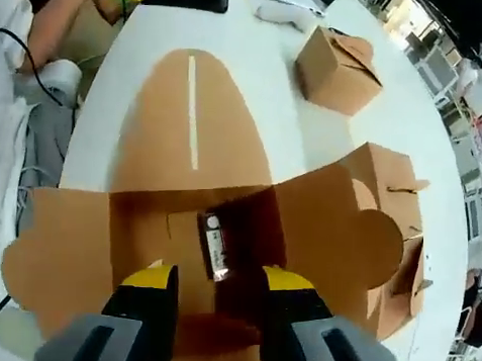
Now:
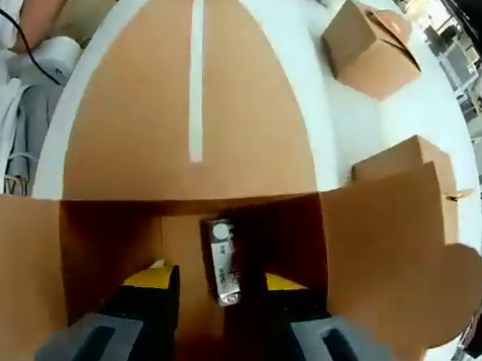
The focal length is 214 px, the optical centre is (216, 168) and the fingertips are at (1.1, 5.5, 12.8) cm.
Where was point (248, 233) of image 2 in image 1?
[231, 223]
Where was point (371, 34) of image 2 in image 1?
[334, 61]
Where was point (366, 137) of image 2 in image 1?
[335, 149]
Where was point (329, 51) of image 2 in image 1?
[302, 73]
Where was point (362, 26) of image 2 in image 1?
[327, 53]
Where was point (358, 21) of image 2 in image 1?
[324, 48]
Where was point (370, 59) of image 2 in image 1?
[335, 81]
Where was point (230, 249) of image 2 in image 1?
[220, 235]
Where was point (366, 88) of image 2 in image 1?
[337, 106]
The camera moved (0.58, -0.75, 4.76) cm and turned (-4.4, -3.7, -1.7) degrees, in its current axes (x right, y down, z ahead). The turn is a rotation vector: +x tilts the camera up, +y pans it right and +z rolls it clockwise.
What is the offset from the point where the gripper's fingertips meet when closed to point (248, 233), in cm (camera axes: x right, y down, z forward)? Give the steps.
Match in image 1: (231, 223)
Lens distortion: small
Without the rotation = (231, 223) rotated by (4.4, 3.7, 1.7) degrees = (243, 207)
Disparity in y = 207 - 233 = -26 px
Pixels from centre = 207 - 168 = 39 px
Depth = (focal length * move down - pixels from centre * move ahead) / disparity = (214 * (-0.75) - 39 * 4.76) / (-26) = (-160.5 - 185.64) / (-26) = -346.14 / (-26) = 13.3 cm
Right of the camera: about 2.0 cm
Down from the camera: about 4.2 cm
From the fingertips = (right, down, depth) - fingertips = (2.0, 4.2, 13.3) - (1.1, 5.5, 12.8) = (0.9, -1.3, 0.5) cm
If I closed now, would that point be between the fingertips? maybe
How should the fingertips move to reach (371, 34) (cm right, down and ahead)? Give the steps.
Match in image 1: (334, 61)
Lens distortion: too large to triangulate
Depth: about 14.0 cm
Right of the camera: about 15.6 cm
Down from the camera: about -13.5 cm
From the fingertips = (right, down, depth) - fingertips = (15.6, -13.5, 14.0) - (1.1, 5.5, 12.8) = (14.5, -19.0, 1.2) cm
If I closed now, would that point be between the fingertips? no
